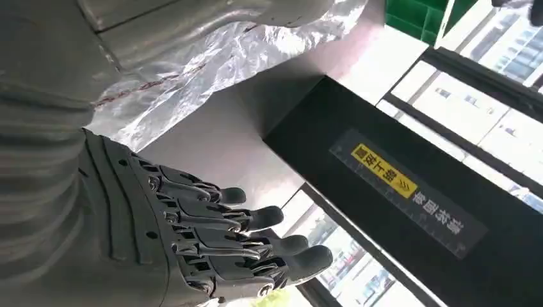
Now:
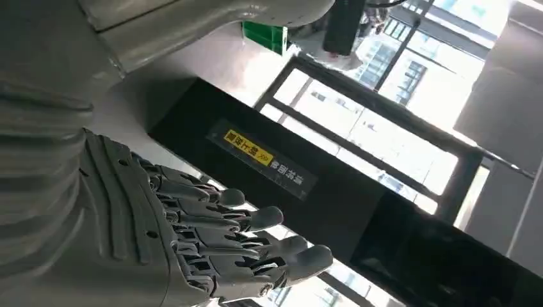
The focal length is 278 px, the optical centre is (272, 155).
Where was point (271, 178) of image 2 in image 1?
[412, 218]
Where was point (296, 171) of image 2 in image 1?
[451, 212]
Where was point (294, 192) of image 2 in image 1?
[446, 243]
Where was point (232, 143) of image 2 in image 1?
[362, 162]
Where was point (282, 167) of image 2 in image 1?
[430, 204]
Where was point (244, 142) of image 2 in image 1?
[377, 163]
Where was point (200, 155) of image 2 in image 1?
[319, 172]
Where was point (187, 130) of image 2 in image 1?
[307, 140]
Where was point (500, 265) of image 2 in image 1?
out of view
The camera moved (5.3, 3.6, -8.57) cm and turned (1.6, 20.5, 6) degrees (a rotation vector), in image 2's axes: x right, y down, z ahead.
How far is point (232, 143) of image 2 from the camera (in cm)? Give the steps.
Same point in image 1: (362, 162)
Lens distortion: small
Corrected for the turn = (362, 162) rotated by (-1.6, -20.5, -6) degrees = (260, 165)
Shift in x = 260 - 232 = 28 px
Pixels from centre = 260 - 272 = -12 px
Depth = (focal length * move right - pixels from centre * move ahead) / shift = (278 * 5.3 - (-12) * (-8.57)) / 28 = (1473.4 - 102.84) / 28 = 1370.56 / 28 = 48.9 cm
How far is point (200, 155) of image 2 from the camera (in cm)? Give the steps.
Same point in image 1: (319, 172)
Lens distortion: small
Corrected for the turn = (319, 172) rotated by (-1.6, -20.5, -6) degrees = (221, 180)
Shift in y = 180 - 155 = 25 px
Pixels from centre = 180 - 155 = 25 px
Depth = (focal length * move down - pixels from centre * move ahead) / shift = (278 * 3.6 - 25 * (-8.57)) / 25 = (1000.8 - (-214.25)) / 25 = 1215.05 / 25 = 48.6 cm
